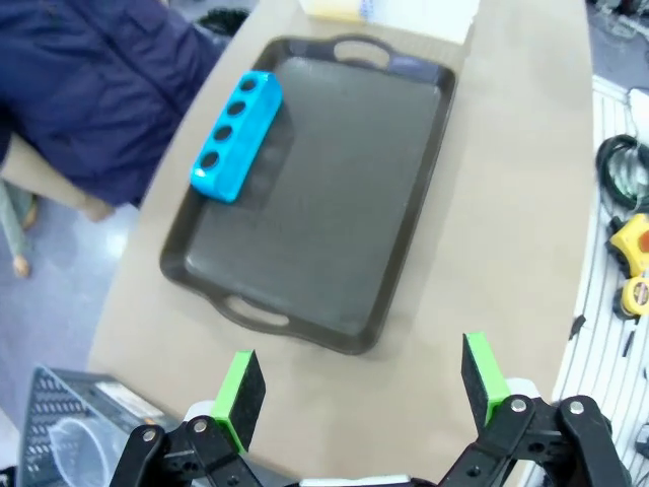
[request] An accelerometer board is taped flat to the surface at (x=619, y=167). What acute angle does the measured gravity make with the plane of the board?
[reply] Roughly 87°.
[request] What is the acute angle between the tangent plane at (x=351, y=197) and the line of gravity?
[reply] Roughly 90°.
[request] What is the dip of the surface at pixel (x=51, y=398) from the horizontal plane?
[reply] Roughly 88°.
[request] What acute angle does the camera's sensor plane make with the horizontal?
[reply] Roughly 17°.
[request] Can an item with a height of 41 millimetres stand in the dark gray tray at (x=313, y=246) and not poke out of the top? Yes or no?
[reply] No.
